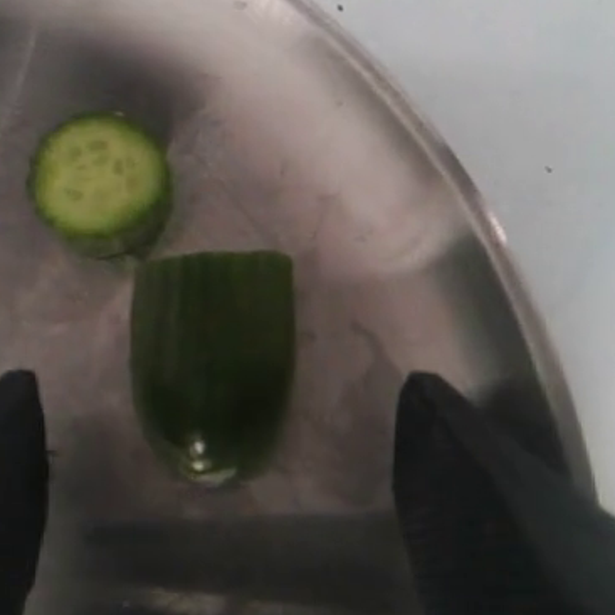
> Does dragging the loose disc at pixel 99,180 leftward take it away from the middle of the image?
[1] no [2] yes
[2] yes
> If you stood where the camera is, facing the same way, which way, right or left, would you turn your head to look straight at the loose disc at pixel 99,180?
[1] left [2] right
[1] left
